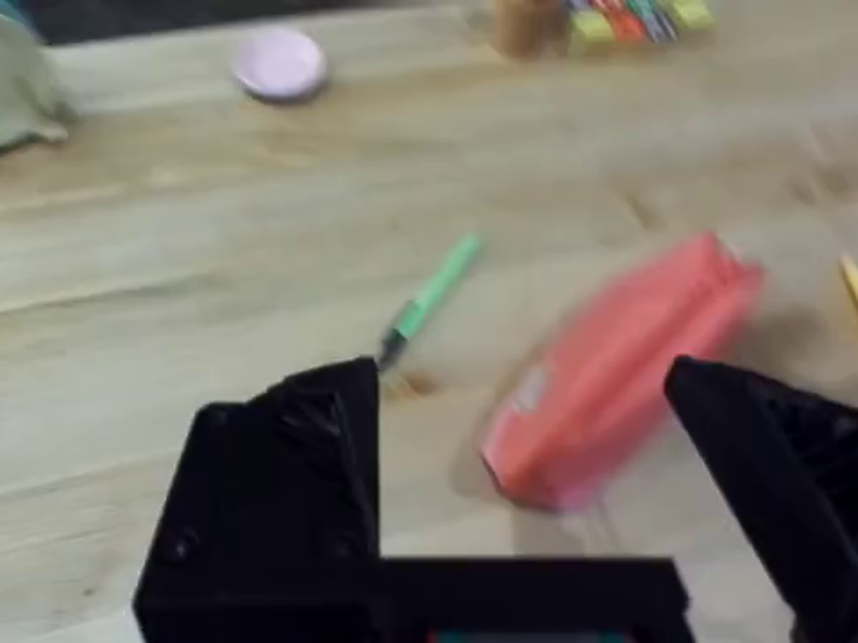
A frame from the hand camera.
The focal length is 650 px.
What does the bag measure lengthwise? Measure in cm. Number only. 22.9
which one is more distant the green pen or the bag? green pen
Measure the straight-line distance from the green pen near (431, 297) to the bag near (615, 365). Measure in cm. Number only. 15.0
